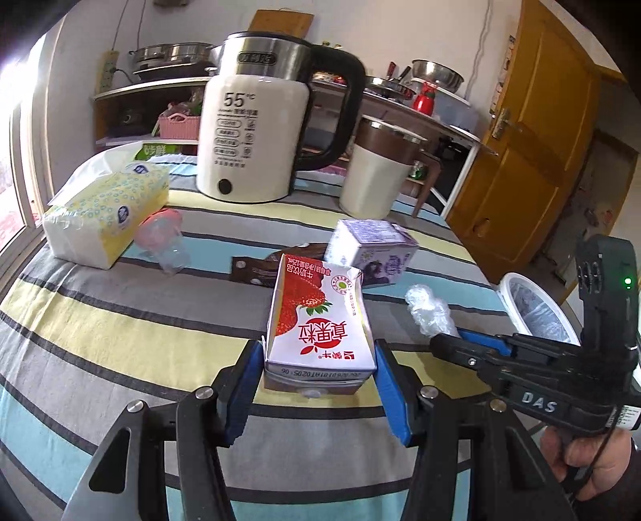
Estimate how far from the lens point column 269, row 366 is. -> 101 millimetres, roughly.
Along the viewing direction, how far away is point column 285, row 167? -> 293 millimetres, roughly.
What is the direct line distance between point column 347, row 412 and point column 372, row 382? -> Straight line: 29 millimetres.
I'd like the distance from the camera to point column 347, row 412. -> Roughly 135 millimetres.
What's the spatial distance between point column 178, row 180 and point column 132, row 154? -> approx 111 millimetres
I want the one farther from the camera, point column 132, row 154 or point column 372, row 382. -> Point column 132, row 154, by depth.
